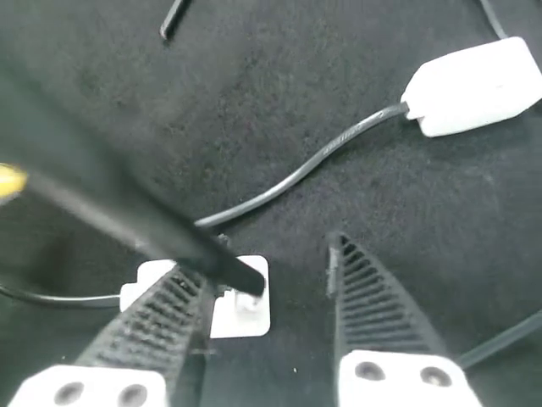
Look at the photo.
[request] What distance separates the spot at pixel (413, 133) from the camera? Tell me briefly.
[reply] The spot at pixel (413, 133) sits about 0.175m away.
[request] What distance separates the spot at pixel (319, 381) from the camera? Tell me briefly.
[reply] The spot at pixel (319, 381) sits about 0.150m away.
[request] What distance separates the spot at pixel (244, 388) from the camera? Tell me briefly.
[reply] The spot at pixel (244, 388) sits about 0.150m away.
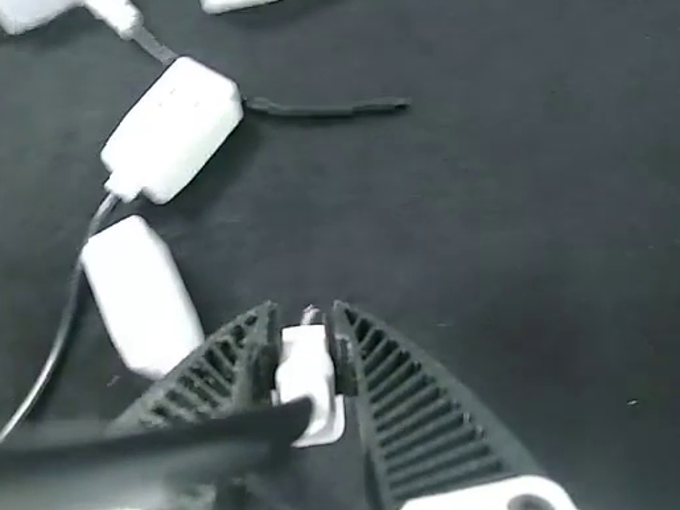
[request] What distance separates the spot at pixel (334, 412) from the camera? Tell me briefly.
[reply] The spot at pixel (334, 412) sits about 0.123m away.
[request] What distance separates the spot at pixel (524, 52) from the camera? Tell me briefly.
[reply] The spot at pixel (524, 52) sits about 0.248m away.
[request] What distance separates the spot at pixel (545, 251) from the camera? Tell me briefly.
[reply] The spot at pixel (545, 251) sits about 0.217m away.
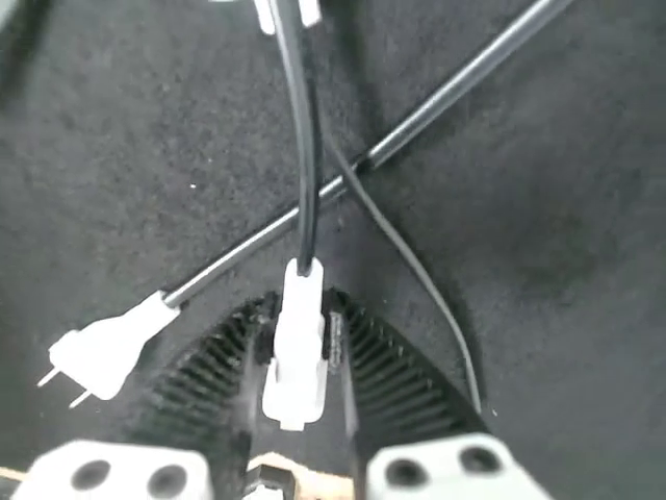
[request] What distance separates the spot at pixel (497, 58) from the camera? Tell me briefly.
[reply] The spot at pixel (497, 58) sits about 0.108m away.
[request] What distance separates the spot at pixel (536, 168) from the camera? Tell me briefly.
[reply] The spot at pixel (536, 168) sits about 0.121m away.
[request] What distance separates the spot at pixel (429, 453) from the camera? Tell me briefly.
[reply] The spot at pixel (429, 453) sits about 0.078m away.
